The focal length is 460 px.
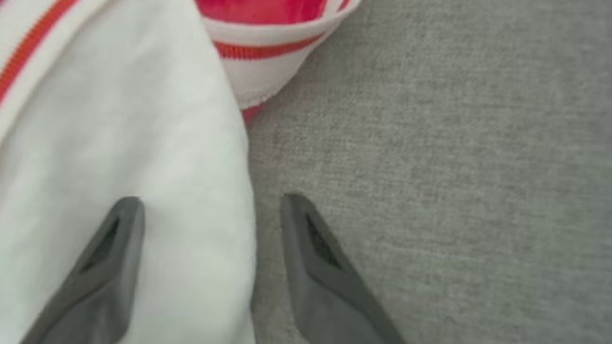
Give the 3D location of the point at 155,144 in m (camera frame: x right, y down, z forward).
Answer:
(-0.034, -0.006, 0.100)

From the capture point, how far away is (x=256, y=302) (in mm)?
109

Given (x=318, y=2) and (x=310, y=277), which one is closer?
(x=310, y=277)

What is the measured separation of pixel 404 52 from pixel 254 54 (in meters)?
0.044

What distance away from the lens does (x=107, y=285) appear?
7.5 cm

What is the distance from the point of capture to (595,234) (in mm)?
107

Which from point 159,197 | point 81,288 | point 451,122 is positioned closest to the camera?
point 81,288

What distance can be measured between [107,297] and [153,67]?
5.2 centimetres

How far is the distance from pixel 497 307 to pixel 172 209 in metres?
0.070

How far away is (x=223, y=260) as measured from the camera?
97 mm

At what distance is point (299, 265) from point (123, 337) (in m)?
0.039

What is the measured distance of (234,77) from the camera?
0.365 feet

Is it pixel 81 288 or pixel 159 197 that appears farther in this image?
pixel 159 197

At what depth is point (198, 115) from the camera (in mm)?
101

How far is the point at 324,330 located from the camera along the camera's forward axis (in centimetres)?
8.0

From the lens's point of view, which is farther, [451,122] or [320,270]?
[451,122]

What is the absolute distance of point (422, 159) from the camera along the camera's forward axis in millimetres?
119

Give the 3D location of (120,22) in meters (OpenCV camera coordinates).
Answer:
(-0.040, -0.033, 0.094)

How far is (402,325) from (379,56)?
0.231ft

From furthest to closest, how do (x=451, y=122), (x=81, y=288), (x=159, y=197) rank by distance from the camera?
1. (x=451, y=122)
2. (x=159, y=197)
3. (x=81, y=288)

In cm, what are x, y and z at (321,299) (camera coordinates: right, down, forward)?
(0.2, 2.2, 8.1)

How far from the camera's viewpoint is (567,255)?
0.106m
